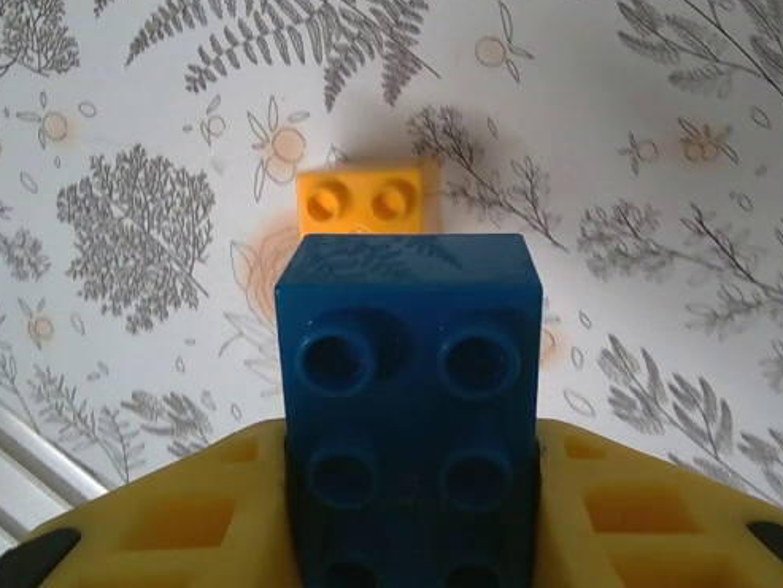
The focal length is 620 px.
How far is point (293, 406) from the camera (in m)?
0.081
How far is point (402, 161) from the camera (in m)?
0.187
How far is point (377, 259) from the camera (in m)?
0.085
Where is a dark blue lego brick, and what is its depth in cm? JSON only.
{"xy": [410, 331], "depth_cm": 7.7}
